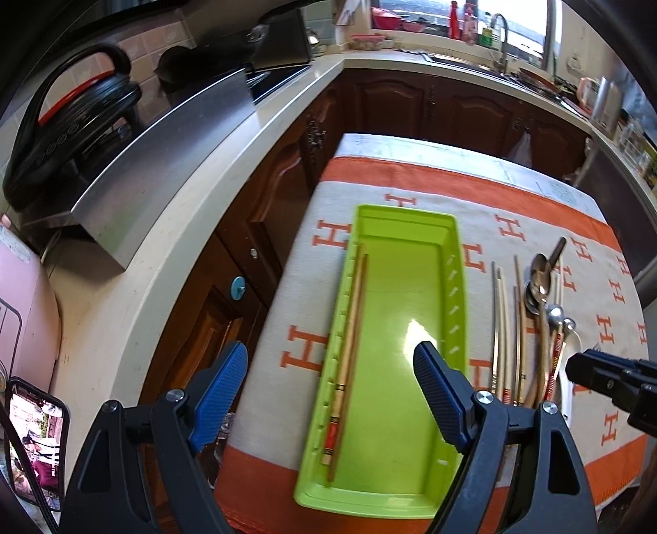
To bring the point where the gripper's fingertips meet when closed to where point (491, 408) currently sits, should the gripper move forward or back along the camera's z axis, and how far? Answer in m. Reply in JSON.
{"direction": "back", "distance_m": 0.068}

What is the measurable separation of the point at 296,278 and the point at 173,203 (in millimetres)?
172

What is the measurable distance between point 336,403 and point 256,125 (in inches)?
15.10

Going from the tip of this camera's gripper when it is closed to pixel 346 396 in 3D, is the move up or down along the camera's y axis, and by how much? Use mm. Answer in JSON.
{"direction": "down", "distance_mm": 72}

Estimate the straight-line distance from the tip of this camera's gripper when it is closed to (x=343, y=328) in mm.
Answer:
100

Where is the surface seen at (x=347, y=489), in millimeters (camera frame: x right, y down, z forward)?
(18, 186, 165)

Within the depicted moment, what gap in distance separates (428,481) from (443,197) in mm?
363

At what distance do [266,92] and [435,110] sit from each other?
0.661m

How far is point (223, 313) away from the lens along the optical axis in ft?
1.165

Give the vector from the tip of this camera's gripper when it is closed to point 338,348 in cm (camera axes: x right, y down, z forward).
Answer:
(1.0, 2.7, 8.7)

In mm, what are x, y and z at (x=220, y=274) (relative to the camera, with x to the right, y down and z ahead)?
(-146, -5, 323)

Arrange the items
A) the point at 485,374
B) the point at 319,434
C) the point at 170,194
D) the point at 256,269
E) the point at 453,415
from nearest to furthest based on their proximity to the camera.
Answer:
the point at 453,415 → the point at 319,434 → the point at 485,374 → the point at 170,194 → the point at 256,269

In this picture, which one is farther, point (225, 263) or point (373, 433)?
point (225, 263)

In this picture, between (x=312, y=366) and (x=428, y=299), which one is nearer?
(x=312, y=366)

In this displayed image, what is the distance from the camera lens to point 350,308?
0.251m

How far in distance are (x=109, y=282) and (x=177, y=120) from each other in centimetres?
19.7

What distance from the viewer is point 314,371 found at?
230mm

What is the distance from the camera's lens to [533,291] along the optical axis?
0.766 feet

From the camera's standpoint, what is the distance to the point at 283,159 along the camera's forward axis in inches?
17.87

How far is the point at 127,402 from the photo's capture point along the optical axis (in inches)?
5.88

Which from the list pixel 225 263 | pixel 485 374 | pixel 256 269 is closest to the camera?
pixel 485 374

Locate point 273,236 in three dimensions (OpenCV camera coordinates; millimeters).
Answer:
(-102, -79, 467)

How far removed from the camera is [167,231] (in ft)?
0.714

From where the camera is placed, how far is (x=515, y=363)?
204 mm

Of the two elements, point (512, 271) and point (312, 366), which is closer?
point (312, 366)

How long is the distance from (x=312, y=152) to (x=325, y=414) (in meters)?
0.575

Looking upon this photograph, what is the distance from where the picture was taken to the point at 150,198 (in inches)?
8.43
